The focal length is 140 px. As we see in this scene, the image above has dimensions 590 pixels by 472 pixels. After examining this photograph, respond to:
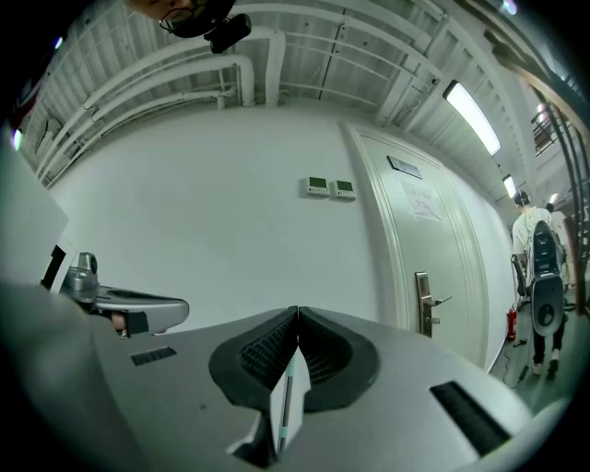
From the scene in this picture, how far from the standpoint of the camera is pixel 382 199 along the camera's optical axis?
541 mm

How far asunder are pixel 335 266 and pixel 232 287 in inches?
12.13

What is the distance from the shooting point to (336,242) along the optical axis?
45.2cm

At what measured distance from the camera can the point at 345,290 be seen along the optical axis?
0.399 meters

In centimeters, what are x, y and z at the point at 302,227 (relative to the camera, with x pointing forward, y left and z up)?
(45.2, -1.5, 2.9)

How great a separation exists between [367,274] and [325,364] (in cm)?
42.8

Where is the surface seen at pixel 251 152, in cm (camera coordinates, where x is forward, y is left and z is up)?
(54.4, 20.8, 37.0)

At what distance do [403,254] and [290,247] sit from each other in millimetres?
458

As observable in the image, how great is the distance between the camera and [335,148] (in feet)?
2.106

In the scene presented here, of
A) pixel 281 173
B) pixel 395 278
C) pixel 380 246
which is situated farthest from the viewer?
pixel 281 173

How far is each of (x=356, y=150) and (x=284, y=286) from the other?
73.1 centimetres

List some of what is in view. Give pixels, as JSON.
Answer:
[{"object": "distant mop", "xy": [285, 407]}]

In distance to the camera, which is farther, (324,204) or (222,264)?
(324,204)

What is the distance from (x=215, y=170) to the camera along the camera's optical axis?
48.5cm

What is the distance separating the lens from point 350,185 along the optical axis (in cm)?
53.8

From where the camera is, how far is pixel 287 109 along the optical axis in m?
0.752

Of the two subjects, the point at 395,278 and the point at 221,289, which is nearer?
the point at 221,289

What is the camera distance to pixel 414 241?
521mm
